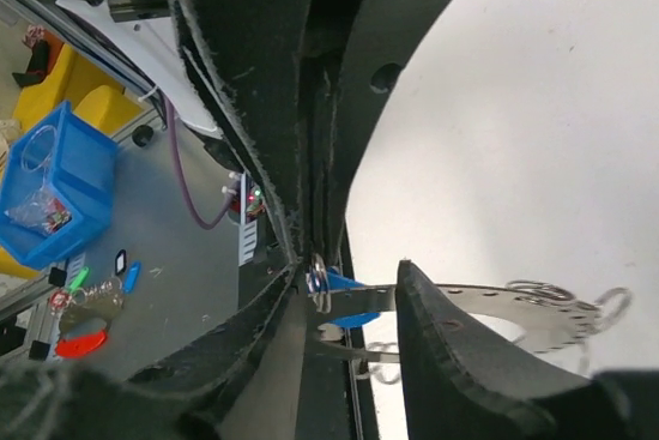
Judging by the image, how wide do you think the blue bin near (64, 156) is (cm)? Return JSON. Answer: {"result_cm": 24.1}
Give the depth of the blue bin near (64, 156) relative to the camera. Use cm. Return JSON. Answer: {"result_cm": 80.5}
